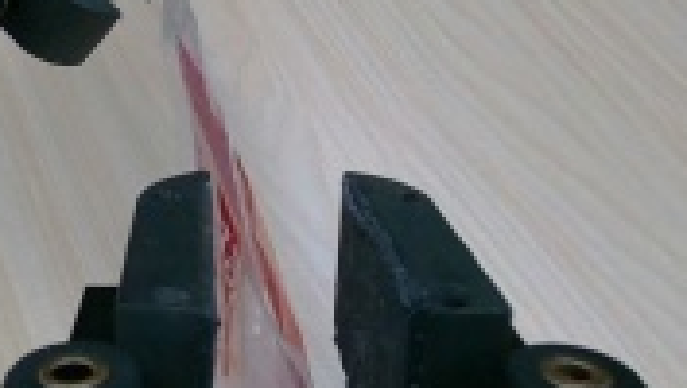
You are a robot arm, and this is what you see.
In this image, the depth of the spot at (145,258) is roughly 8 centimeters.
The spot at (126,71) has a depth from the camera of 39 centimeters.
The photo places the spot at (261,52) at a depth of 42 centimeters.
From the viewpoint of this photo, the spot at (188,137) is 38 centimeters away.
